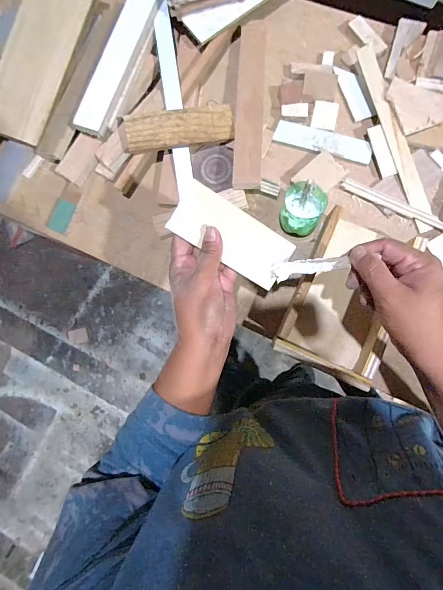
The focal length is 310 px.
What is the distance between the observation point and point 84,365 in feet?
4.011

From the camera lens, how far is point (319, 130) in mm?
479

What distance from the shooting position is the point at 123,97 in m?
0.474

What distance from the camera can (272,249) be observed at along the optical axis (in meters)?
0.340

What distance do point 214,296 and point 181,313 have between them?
3.6 centimetres

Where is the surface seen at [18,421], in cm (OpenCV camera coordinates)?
(-77.7, 48.5, 120.1)

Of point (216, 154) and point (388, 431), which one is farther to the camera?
point (216, 154)

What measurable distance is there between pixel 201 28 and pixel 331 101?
22.8 centimetres

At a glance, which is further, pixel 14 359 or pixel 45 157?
pixel 14 359

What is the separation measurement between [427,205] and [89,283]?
3.770 feet

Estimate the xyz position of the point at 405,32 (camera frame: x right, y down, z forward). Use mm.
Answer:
(278, -396, 474)

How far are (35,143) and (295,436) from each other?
558 millimetres

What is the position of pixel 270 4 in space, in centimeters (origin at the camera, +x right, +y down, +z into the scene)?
(8.0, -47.3, 51.1)

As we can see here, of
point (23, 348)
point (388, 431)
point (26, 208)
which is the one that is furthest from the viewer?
point (23, 348)

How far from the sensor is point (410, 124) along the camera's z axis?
0.453 metres

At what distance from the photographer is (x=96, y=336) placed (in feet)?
4.066

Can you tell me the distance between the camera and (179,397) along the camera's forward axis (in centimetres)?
30.7

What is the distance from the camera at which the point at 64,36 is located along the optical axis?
0.498m

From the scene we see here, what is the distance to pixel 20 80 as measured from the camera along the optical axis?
49.0cm

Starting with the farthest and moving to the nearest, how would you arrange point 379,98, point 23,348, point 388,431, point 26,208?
point 23,348, point 26,208, point 379,98, point 388,431

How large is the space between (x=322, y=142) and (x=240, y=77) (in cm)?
16.1

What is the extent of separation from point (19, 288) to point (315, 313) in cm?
123.2

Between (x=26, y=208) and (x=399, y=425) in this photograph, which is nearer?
(x=399, y=425)
